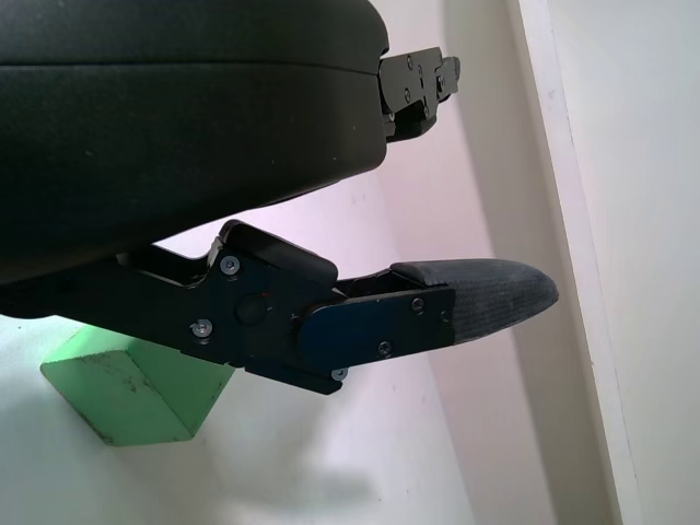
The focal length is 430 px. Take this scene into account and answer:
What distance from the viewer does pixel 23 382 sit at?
0.147m

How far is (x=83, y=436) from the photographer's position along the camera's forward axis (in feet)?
0.531

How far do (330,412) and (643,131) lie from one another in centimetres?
44.5

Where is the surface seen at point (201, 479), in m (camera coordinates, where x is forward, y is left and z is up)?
(0.209, 0.072, -0.108)

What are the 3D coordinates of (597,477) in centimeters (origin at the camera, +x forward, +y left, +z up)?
(57.9, -33.9, -29.9)

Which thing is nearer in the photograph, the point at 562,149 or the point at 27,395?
the point at 27,395

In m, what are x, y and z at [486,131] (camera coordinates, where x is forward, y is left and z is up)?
(0.516, -0.165, 0.153)

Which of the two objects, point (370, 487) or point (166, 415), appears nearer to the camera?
point (166, 415)

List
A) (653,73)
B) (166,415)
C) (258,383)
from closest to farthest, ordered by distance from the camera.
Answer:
(166,415) → (258,383) → (653,73)

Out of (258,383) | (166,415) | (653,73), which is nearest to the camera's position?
(166,415)

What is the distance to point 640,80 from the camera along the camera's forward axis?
0.456 m

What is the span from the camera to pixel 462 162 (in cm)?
53.3

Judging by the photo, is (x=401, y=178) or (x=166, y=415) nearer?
(x=166, y=415)

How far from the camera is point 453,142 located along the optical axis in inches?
20.82

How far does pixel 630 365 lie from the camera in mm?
523

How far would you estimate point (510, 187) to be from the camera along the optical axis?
0.524m

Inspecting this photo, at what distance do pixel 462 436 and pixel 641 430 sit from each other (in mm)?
225

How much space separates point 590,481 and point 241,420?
0.561 metres

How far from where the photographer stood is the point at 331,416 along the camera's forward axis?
0.336 metres

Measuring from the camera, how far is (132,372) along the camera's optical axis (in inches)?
5.45

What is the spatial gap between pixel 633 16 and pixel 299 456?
53.5 centimetres

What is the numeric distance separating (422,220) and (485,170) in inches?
3.90

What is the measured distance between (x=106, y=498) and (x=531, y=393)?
1.767 ft
